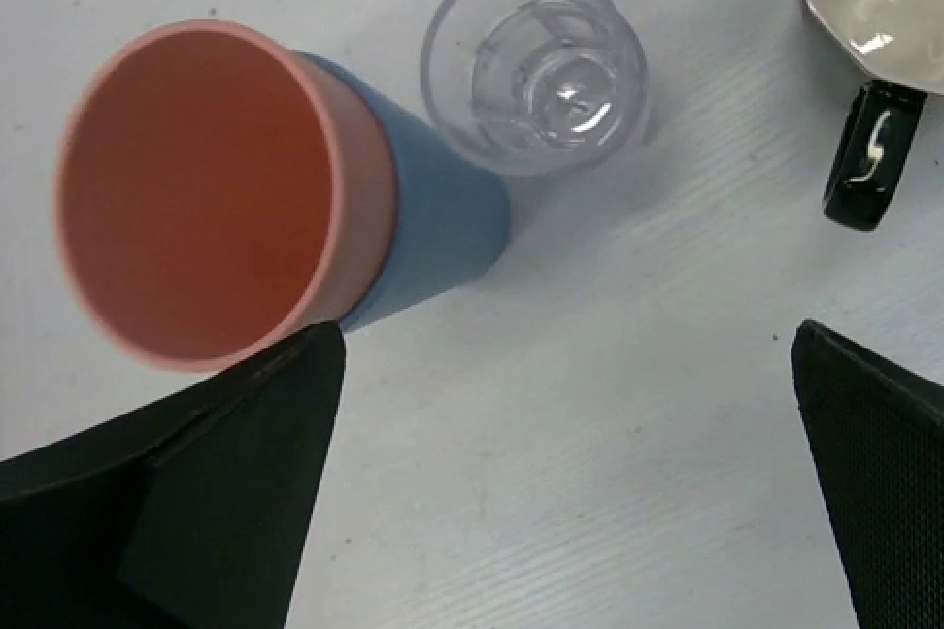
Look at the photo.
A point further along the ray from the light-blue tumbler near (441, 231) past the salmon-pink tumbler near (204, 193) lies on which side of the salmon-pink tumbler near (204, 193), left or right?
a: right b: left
b
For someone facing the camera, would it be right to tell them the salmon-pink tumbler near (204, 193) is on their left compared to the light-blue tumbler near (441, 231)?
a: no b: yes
a
